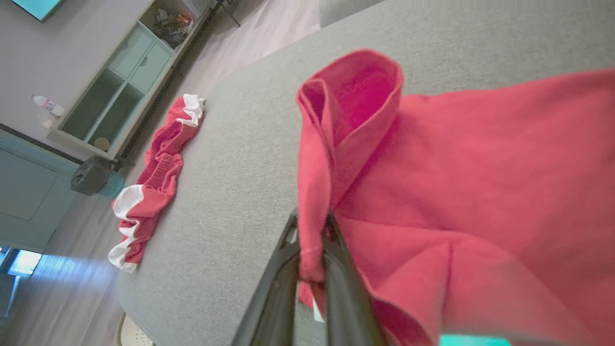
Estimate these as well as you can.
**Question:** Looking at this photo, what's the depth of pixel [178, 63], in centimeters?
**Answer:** Close to 221.0 centimeters.

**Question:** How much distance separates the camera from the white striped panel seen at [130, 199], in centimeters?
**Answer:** Close to 34.8 centimeters.

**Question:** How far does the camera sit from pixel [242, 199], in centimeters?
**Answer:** Around 26.4 centimeters.

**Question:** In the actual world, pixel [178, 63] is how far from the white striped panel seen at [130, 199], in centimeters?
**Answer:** My estimate is 234.2 centimeters.

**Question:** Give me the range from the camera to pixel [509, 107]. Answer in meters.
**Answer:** It's 0.127 meters away.

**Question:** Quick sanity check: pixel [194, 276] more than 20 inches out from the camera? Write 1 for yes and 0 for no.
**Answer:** 0

